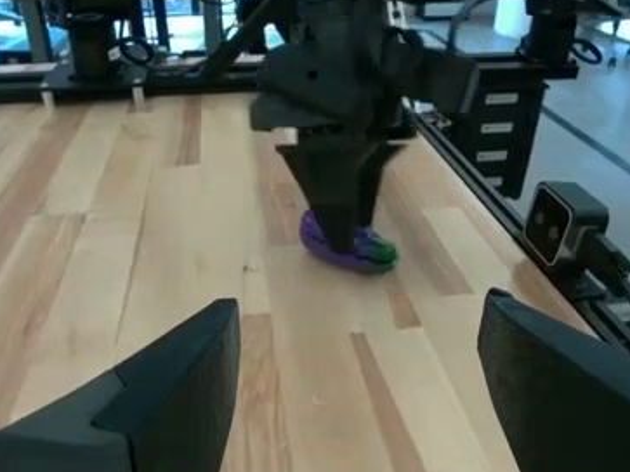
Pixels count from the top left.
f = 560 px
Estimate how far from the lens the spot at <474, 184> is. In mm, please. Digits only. 508
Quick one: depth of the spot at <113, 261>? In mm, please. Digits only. 396
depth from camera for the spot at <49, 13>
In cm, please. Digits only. 66.9
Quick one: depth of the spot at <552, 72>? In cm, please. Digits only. 78.5
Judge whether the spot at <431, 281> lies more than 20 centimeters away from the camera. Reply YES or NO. YES
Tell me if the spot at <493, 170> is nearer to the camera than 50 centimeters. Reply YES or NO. NO
